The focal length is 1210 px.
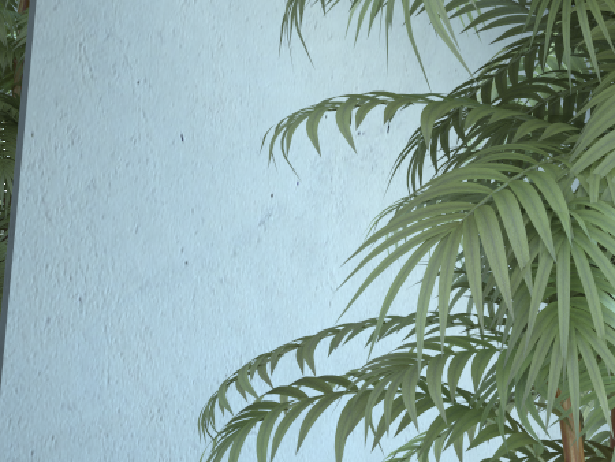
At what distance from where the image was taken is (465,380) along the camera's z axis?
8.35ft

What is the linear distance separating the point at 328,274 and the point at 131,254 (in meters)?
0.41

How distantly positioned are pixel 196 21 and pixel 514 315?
132 cm

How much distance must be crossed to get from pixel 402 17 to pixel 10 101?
0.83m

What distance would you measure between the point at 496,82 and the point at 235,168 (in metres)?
0.86

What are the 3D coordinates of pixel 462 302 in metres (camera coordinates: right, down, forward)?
(0.33, 0.15, 2.54)

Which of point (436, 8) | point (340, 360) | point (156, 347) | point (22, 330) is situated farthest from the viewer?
point (340, 360)

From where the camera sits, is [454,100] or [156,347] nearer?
[454,100]

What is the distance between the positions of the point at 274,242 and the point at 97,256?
0.35 m

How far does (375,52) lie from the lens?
241 cm

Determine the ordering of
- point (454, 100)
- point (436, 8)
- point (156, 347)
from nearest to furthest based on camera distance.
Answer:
point (436, 8) → point (454, 100) → point (156, 347)

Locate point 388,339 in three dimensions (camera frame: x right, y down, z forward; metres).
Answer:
(0.16, 0.22, 2.44)

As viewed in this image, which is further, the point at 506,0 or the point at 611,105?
the point at 506,0

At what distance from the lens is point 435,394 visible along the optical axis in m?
1.10

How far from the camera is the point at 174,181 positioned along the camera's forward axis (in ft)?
7.13

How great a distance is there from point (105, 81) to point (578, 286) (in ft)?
4.20

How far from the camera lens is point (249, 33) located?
2.25m

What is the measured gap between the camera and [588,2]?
113cm

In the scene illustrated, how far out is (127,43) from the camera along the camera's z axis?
2122 mm

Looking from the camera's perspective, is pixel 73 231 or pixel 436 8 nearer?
pixel 436 8

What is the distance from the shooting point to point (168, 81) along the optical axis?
85.3 inches

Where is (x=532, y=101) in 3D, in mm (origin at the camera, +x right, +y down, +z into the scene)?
(319, -184, 1705)

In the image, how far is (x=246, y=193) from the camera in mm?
2256
